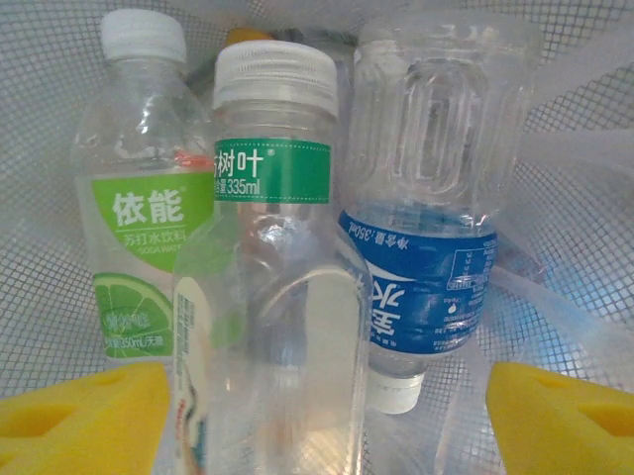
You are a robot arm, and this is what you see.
Input: Quick one: depth of the bin @ <40, 328>? Use centimetres.
Output: Close to 28.1 centimeters.
Input: Quick one: depth of the spot at pixel <523, 423>? Use centimetres.
Output: Close to 7.7 centimeters.
Input: Quick one: depth of the spot at pixel <557, 192>? Use centimetres.
Output: Close to 23.8 centimeters.
Input: Quick one: depth of the spot at pixel <569, 227>? Use centimetres.
Output: Close to 23.4 centimeters.
